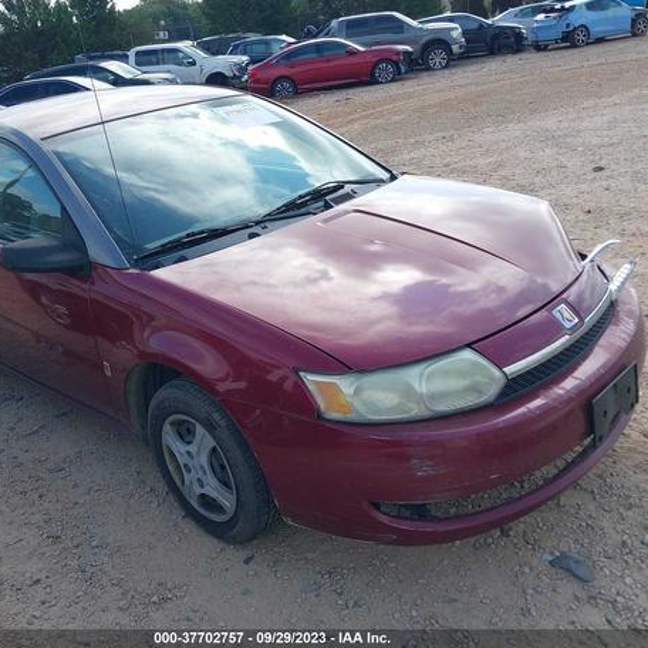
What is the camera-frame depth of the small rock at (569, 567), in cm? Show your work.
Edges: (551, 556), (593, 579)
Actual span parallel to the image plane ≈ 16.7 cm
Span in pixels = √((593 - 551)² + (579 - 556)²) = 48 px
Focal length ≈ 750 px
Distance = focal length × actual span / span in pixels = 750 × 16.7 / 48 = 260.9 cm
